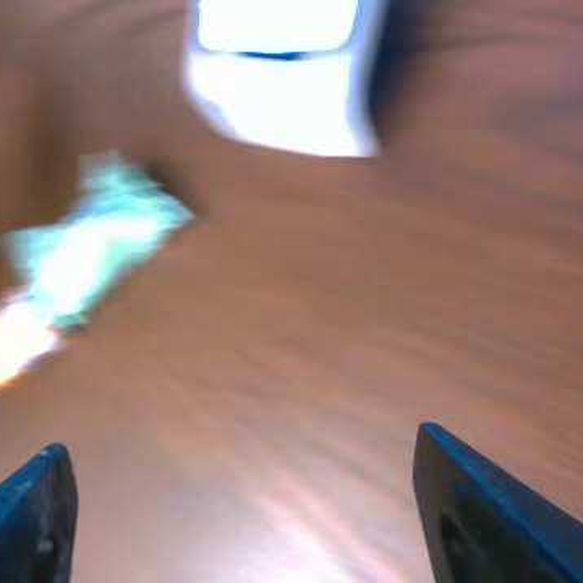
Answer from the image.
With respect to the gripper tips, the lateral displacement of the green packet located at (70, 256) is 0.109 meters left.
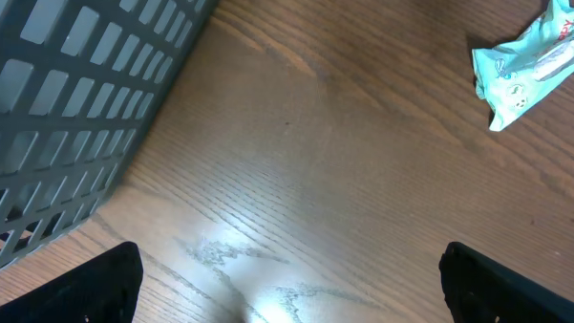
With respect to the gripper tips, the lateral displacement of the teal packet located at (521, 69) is 0.203 meters right.
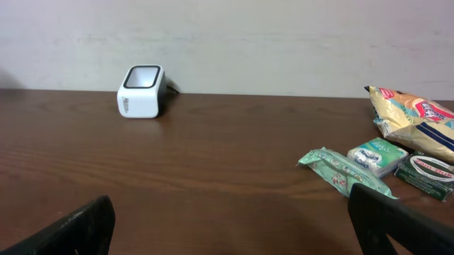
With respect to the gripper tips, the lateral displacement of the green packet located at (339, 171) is 0.149 meters right.
